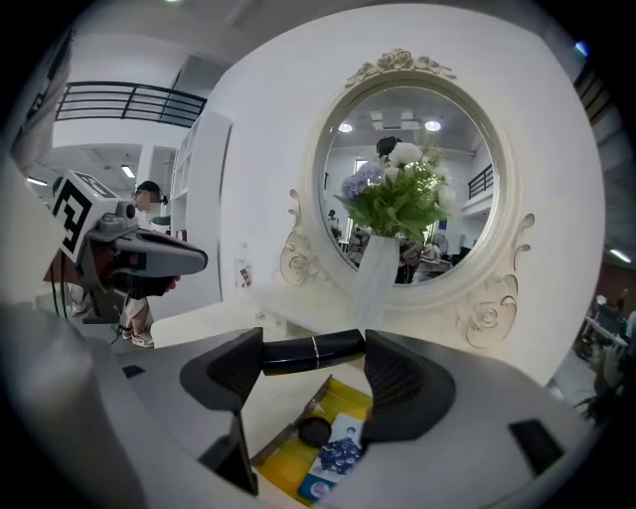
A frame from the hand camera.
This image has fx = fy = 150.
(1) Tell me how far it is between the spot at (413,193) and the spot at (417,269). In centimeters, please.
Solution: 19.5 cm.
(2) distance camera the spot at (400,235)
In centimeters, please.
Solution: 24.2 cm.
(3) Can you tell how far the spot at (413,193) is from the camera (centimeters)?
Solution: 19.8 cm.
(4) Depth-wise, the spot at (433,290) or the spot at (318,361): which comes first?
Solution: The spot at (318,361).
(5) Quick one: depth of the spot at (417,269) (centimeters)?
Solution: 31.3 cm.
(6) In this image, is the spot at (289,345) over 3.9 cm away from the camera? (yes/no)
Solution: Yes.
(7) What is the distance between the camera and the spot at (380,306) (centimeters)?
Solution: 26.6 cm.
